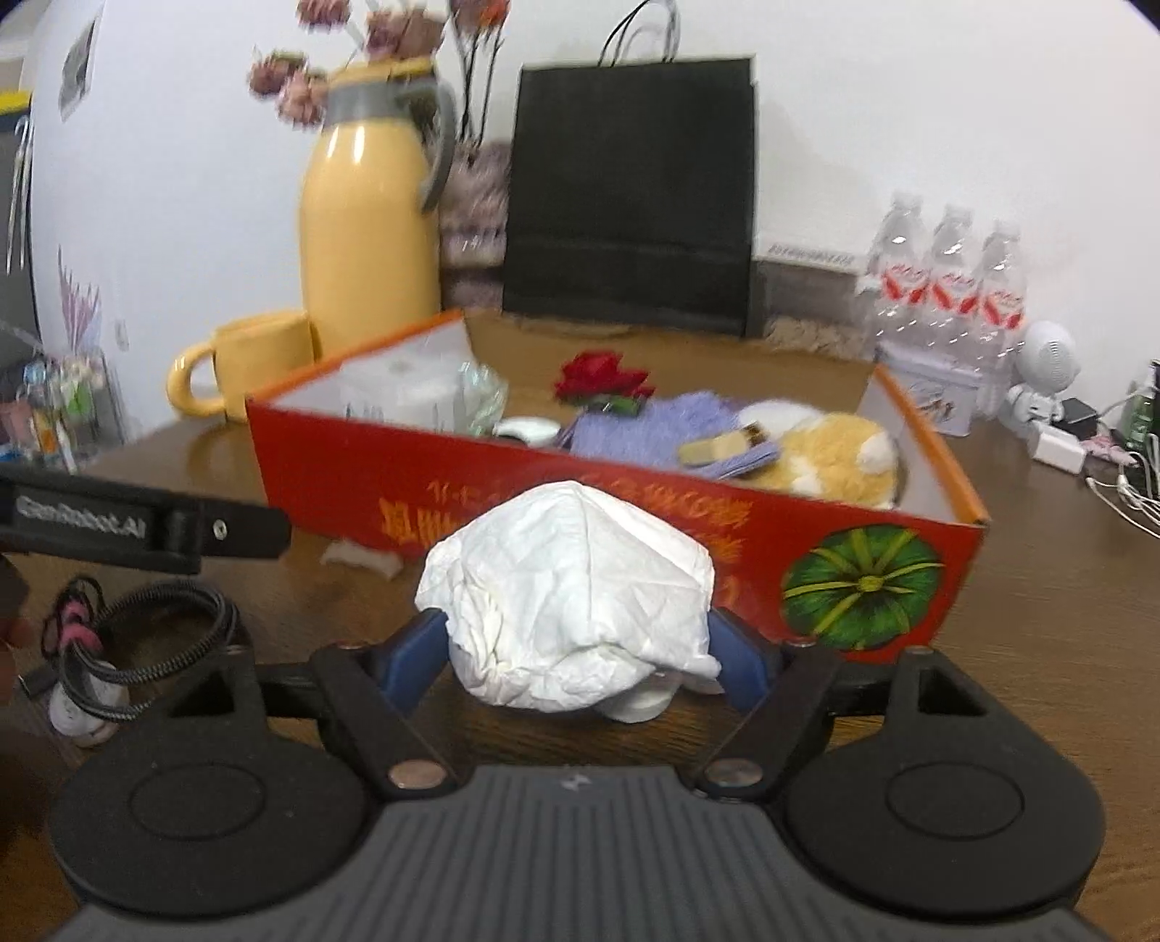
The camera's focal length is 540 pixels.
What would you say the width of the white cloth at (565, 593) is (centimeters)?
Roughly 7.1 cm.
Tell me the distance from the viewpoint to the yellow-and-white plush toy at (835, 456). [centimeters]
I'd estimate 22.7 cm.
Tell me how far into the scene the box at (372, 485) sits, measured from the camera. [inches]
That's 8.8 in.
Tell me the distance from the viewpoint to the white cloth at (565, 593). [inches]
Close to 4.8 in.
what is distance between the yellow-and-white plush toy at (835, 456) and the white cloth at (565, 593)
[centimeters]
About 16.3 cm, straight-line.
